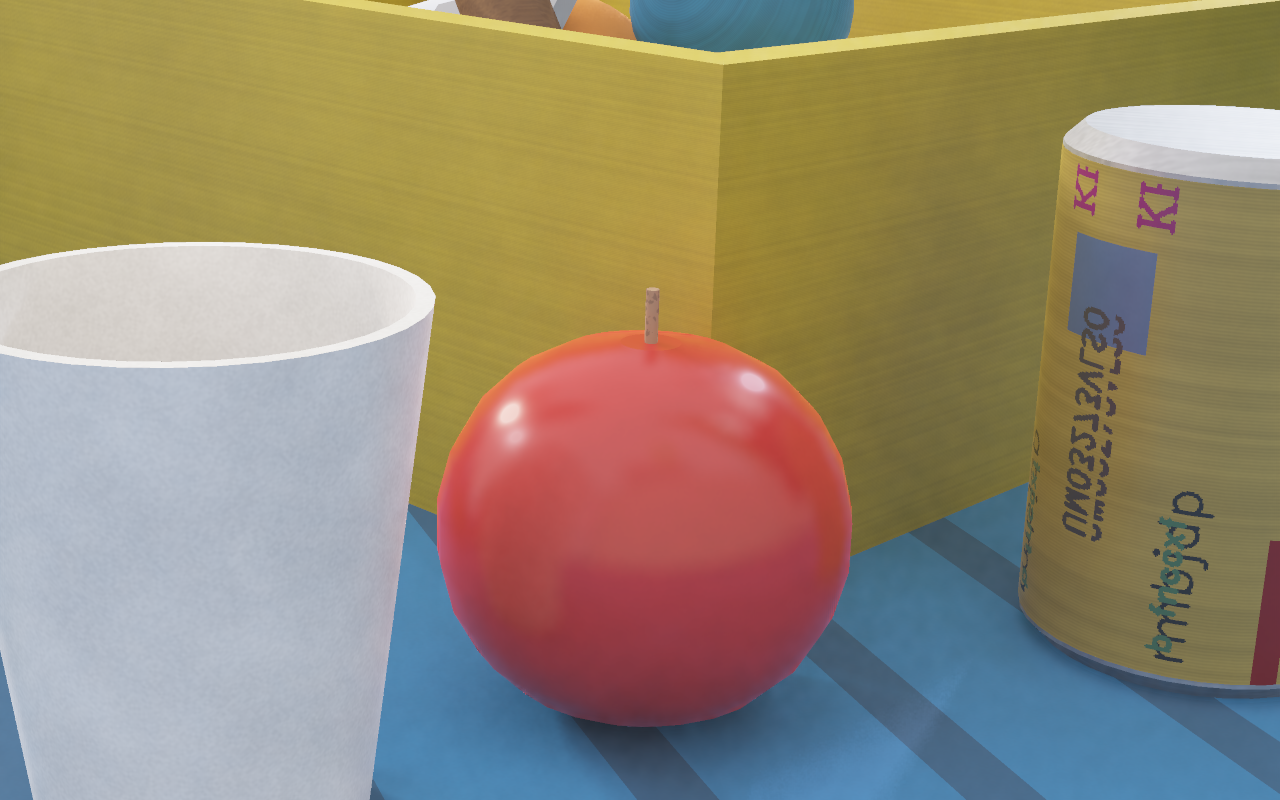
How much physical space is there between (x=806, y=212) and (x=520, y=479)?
108 mm

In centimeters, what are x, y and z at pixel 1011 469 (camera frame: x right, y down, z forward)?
(9.7, 1.8, 50.3)

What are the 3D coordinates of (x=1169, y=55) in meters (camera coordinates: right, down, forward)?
(0.141, -0.092, 0.514)

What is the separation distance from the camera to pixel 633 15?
0.566 meters

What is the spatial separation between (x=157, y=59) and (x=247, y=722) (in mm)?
274

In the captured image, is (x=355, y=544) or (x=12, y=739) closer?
(x=355, y=544)

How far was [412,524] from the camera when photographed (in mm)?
467

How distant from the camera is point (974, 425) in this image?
0.484m

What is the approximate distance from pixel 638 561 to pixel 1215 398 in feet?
0.393

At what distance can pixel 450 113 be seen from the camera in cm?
44.1

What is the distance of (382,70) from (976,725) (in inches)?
8.09

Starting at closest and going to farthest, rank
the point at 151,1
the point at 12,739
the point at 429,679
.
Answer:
the point at 12,739, the point at 429,679, the point at 151,1

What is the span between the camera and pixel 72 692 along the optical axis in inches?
11.47

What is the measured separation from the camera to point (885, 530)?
1.525 ft

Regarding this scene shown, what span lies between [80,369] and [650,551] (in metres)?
0.106

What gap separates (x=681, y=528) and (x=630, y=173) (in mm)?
102

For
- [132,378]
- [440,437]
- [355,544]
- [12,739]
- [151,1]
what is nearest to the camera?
[132,378]

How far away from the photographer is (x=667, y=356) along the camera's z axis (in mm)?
352

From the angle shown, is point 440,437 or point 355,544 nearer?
point 355,544

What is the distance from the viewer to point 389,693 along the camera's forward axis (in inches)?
14.95

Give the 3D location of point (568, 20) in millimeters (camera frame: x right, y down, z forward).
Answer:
(-22, -116, 590)

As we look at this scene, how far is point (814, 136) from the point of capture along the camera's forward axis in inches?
16.10
